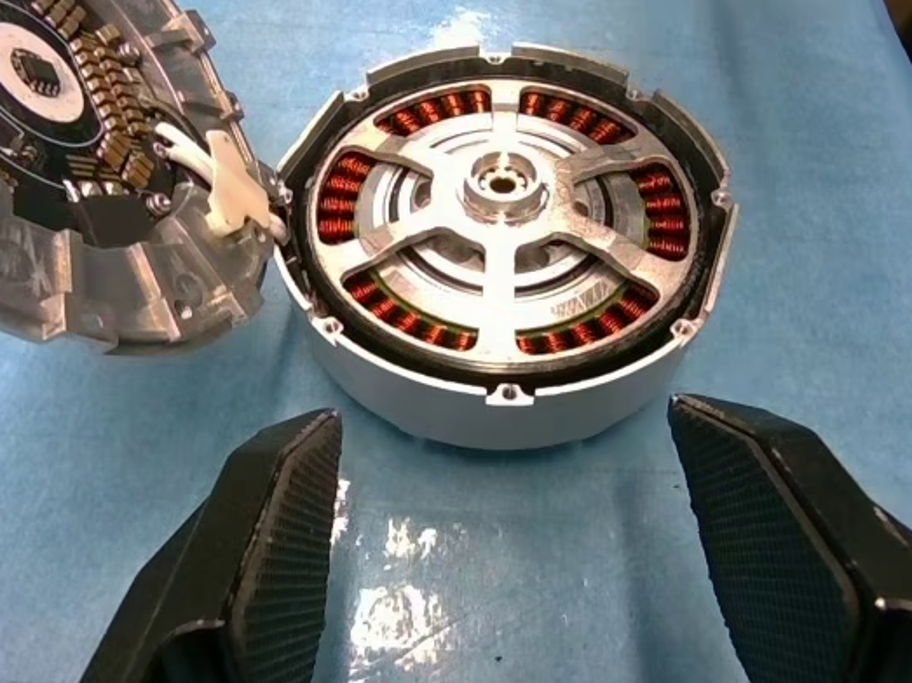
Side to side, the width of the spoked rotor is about 8.0 cm.
